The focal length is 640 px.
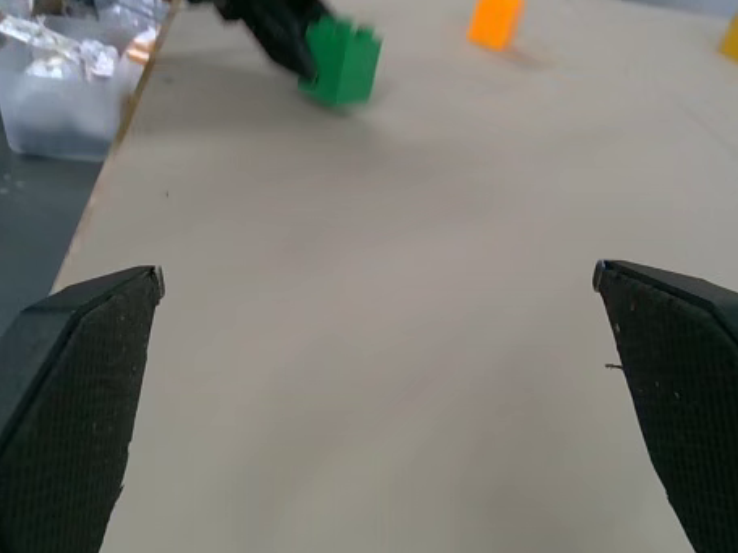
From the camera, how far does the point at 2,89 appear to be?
1.211 meters

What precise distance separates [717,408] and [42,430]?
2.85 inches

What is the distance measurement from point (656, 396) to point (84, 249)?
23.1 cm

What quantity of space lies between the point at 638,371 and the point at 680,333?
0.045ft

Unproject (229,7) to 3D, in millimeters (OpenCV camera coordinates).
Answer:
(-83, -160, 365)

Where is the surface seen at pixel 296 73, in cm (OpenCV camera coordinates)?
(-4.1, -11.5, 35.4)

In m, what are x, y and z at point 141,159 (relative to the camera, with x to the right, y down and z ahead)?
(-0.114, -0.059, 0.314)

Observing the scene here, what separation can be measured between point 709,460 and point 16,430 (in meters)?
0.074

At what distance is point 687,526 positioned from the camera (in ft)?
0.264

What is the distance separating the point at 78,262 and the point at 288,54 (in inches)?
6.67

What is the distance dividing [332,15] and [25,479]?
34.8cm

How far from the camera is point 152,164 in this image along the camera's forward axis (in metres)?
0.313

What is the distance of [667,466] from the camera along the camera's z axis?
8.5 cm

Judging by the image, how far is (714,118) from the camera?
1.648 ft

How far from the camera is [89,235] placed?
265 millimetres

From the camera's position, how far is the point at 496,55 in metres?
0.524

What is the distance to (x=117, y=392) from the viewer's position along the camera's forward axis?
0.083 m

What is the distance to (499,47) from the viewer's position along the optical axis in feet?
1.752
